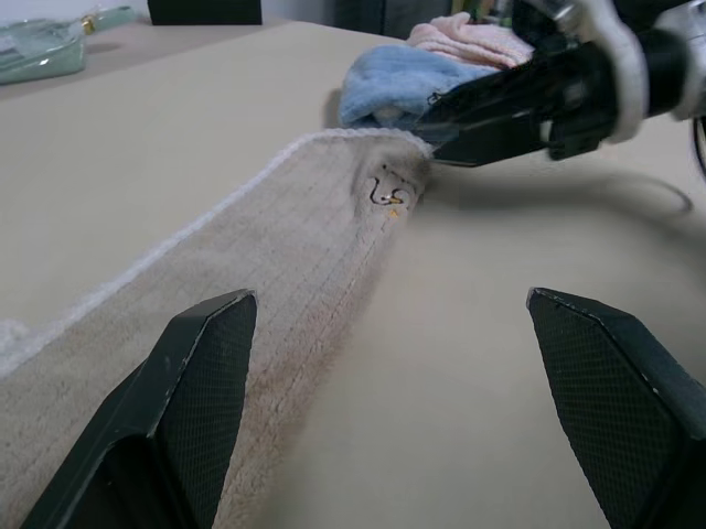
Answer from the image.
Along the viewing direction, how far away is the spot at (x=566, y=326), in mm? 86
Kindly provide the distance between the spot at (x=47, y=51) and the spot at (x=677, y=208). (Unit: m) 0.591
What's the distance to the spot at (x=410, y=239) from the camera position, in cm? 24.4
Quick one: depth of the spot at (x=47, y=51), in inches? 17.6
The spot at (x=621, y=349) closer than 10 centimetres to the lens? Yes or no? Yes.
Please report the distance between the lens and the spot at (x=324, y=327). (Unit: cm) 18.9
